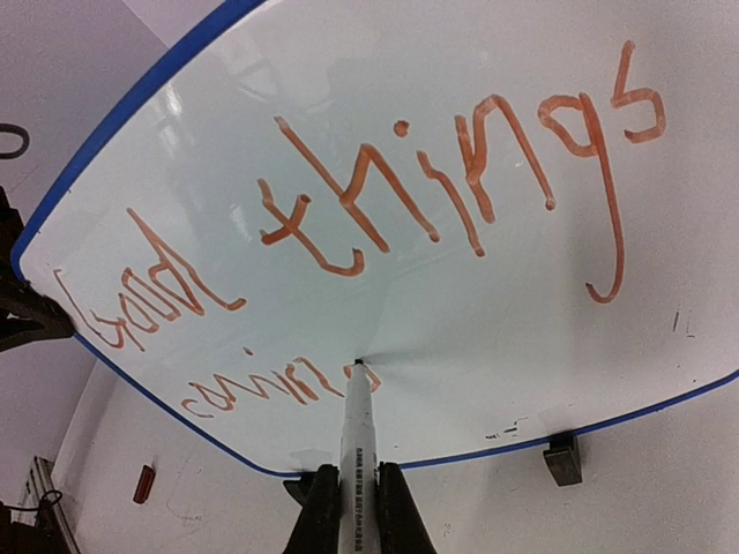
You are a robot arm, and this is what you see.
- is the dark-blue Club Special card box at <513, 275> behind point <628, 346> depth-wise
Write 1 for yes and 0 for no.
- Not in the image
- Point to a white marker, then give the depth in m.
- <356, 444>, 0.104 m
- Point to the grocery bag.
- Can't see any grocery bag
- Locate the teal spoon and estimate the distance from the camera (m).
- Teal spoon not visible
